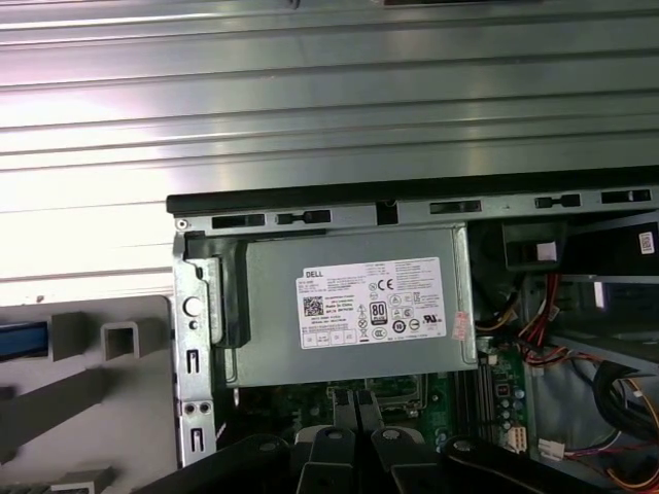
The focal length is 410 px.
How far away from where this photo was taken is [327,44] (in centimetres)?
38.7

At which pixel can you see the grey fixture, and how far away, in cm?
(135, 413), 36.1 cm

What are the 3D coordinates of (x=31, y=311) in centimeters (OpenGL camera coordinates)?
(-27.1, -5.4, -36.6)

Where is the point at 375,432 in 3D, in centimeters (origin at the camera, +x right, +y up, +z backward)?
(1.2, -4.9, -10.9)

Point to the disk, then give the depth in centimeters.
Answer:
[21, 341], 30.1 centimeters

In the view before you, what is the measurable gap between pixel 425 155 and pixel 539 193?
7.21 inches

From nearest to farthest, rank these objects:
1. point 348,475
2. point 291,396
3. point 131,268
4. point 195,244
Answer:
point 348,475 < point 195,244 < point 291,396 < point 131,268

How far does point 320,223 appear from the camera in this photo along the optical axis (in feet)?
0.685

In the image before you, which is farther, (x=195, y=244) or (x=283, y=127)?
(x=283, y=127)

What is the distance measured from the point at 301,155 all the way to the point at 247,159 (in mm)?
50

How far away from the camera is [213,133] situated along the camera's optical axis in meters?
0.380

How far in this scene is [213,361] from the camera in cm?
20.4

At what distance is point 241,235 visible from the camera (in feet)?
0.686

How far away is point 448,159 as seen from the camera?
0.384 meters

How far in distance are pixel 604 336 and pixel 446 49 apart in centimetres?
28.8

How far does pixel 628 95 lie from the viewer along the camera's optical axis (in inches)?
15.39

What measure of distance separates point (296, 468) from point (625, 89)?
1.534 feet

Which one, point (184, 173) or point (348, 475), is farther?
point (184, 173)

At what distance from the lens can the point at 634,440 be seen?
1.171 feet
